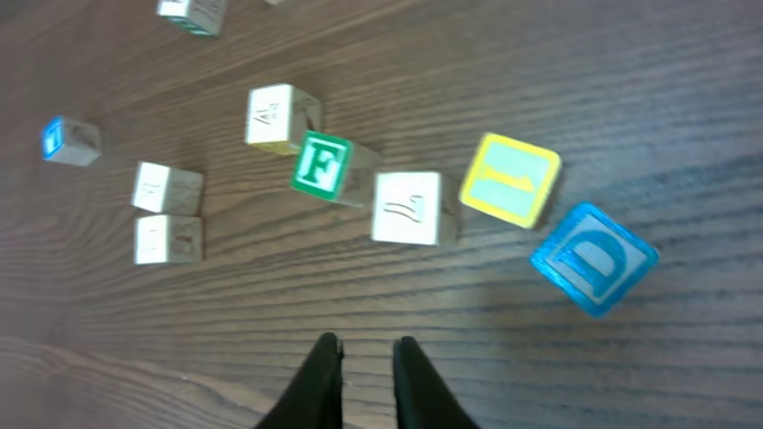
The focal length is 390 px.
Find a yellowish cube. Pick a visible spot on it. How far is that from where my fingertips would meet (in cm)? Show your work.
Where the fingertips would meet: at (376, 354), depth ≈ 9.5 cm
Yellowish cube: at (515, 167), depth ≈ 14.4 cm
Forward = object depth - fingertip depth = 14.4 - 9.5 = 4.9 cm
Right of the fingertips ≈ 5.2 cm
Down from the fingertips ≈ -5.2 cm
Straight-line distance = √(forward² + right² + down²) = √(4.9² + 5.2² + (-5.2)²) = 8.8 cm
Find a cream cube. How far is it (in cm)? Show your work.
Position in the image: (284, 109)
Opposite edges: (247, 119), (322, 119)
Apparent span = 322 - 247 = 75 px
Actual span ≈ 4.2 cm
Distance = focal length · actual span / apparent span = 390 · 4.2 / 75 = 21.8 cm
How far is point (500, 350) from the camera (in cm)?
17.0
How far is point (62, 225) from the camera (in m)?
0.37
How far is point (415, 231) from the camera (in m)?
0.16
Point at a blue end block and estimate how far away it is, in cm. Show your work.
Position in the image: (591, 256)
Opposite edges: (566, 292), (622, 226)
Apparent span = √((622 - 566)² + (292 - 226)²) = 87 px
Actual span ≈ 2.9 cm
Distance = focal length · actual span / apparent span = 390 · 2.9 / 87 = 13.0 cm
